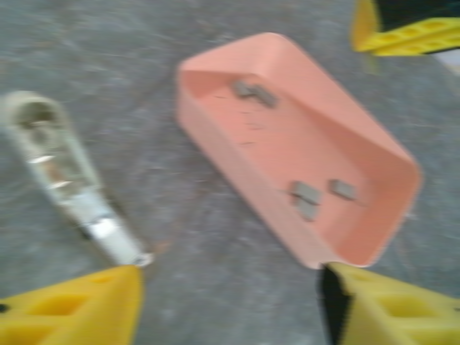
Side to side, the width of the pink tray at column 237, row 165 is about 19cm.
